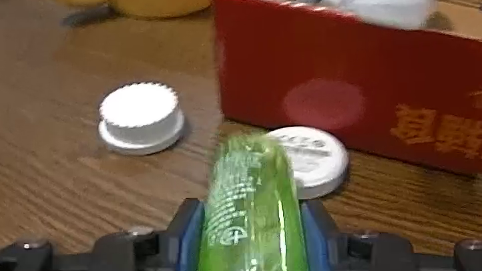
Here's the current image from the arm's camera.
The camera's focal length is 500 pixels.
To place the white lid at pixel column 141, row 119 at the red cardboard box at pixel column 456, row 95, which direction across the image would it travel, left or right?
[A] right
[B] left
[A]
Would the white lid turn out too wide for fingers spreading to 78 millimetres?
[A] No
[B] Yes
[A]
